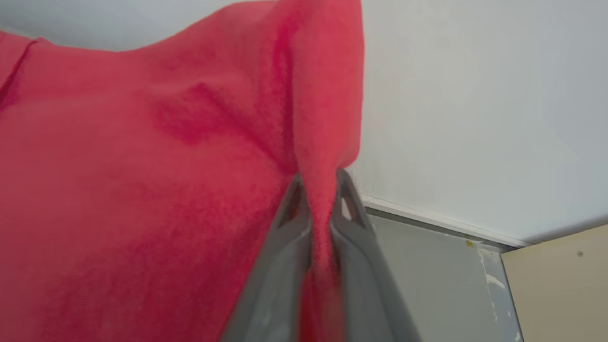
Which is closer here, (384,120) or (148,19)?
(148,19)

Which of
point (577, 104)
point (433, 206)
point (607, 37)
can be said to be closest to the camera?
point (607, 37)

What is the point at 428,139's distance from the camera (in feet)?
1.528

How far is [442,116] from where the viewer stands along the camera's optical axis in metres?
0.430

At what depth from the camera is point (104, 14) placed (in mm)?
339

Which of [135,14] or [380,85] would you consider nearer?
[135,14]

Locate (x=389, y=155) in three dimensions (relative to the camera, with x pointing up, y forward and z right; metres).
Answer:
(0.025, 0.499, 0.134)

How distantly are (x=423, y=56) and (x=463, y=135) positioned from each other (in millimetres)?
163

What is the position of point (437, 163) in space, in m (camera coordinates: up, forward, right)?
(0.012, 0.511, 0.218)

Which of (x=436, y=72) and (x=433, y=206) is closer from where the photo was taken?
(x=436, y=72)

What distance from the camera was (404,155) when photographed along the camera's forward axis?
498mm

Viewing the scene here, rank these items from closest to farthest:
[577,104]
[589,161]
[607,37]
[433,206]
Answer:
[607,37], [577,104], [589,161], [433,206]

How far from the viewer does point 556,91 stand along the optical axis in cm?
38.3

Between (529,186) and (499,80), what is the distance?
0.899 ft

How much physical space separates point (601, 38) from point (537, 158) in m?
0.218

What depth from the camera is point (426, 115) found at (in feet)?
1.408

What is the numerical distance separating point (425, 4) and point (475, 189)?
1.248 feet

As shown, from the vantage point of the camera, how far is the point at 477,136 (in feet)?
1.498

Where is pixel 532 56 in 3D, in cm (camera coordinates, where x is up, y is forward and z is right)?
(13.3, 34.6, 26.4)

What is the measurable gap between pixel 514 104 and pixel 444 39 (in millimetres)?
154

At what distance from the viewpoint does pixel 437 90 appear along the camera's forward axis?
0.394m

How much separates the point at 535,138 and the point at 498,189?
13.9cm

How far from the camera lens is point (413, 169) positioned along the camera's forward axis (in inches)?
20.66
